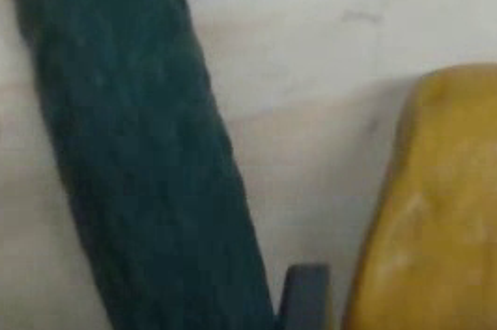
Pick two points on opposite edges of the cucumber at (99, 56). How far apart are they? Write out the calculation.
Actual size: about 3.7 cm
Edges: (34, 75), (192, 30)
Size in pixels = sqrt((192 - 34)^2 + (75 - 30)^2) = 164 px
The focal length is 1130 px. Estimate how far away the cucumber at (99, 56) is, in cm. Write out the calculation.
Depth = focal length * actual size / size in pixels = 1130 * 3.7 / 164 = 25.5 cm
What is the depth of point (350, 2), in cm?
30.1
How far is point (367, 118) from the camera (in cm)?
29.6
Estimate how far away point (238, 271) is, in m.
0.256
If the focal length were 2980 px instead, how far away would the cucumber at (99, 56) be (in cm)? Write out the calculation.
Depth = focal length * actual size / size in pixels = 2980 * 3.7 / 164 = 67.2 cm
